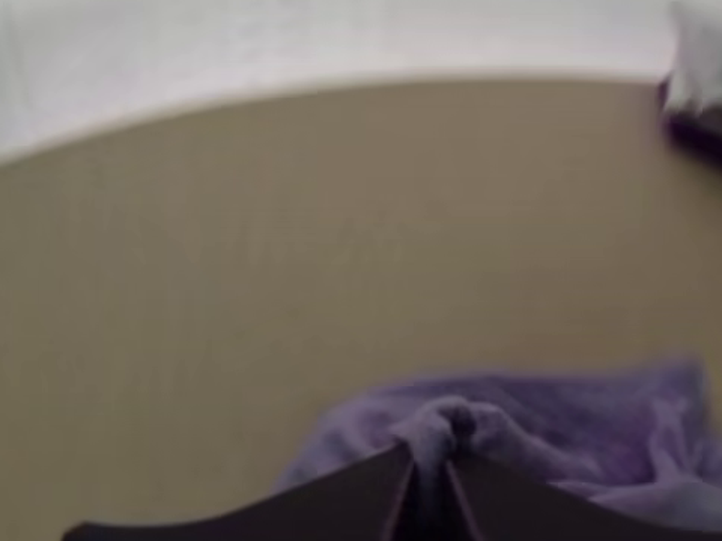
the spot at 230,239 depth (from camera): 13 inches
camera depth of the spot at 618,338: 12 inches
larger camera distance the spot at 227,379 or the spot at 45,123: the spot at 45,123
the spot at 56,169 z distance from camera: 15 inches
